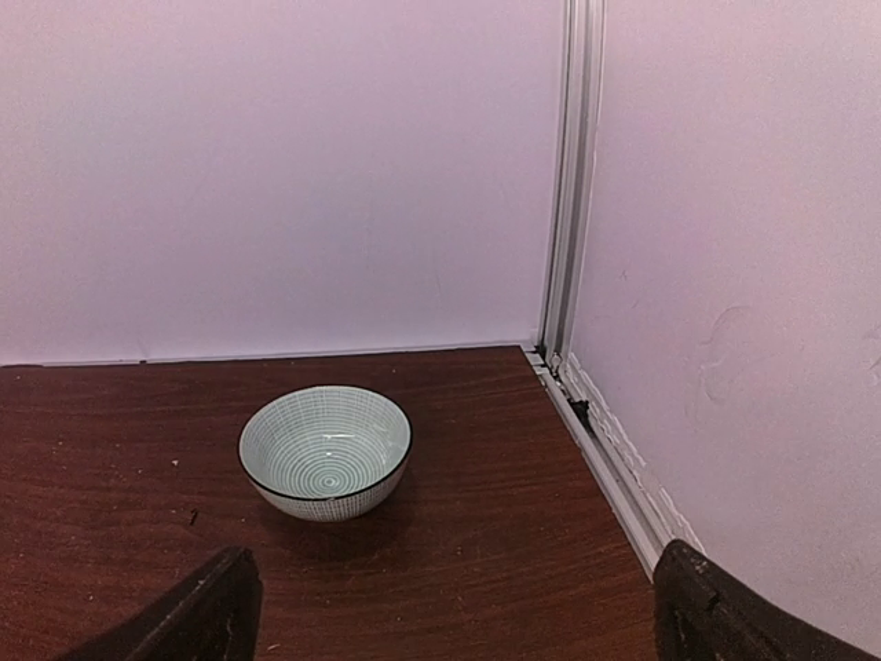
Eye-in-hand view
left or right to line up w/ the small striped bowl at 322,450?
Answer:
Confirmed: left.
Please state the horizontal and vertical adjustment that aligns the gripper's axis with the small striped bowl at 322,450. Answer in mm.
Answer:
Shift 89 millimetres to the left and 116 millimetres down.
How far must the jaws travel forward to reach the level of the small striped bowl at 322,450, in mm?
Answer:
It's 187 millimetres.
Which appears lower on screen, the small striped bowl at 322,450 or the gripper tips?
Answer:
In the photo, the gripper tips appear lower than the small striped bowl at 322,450.
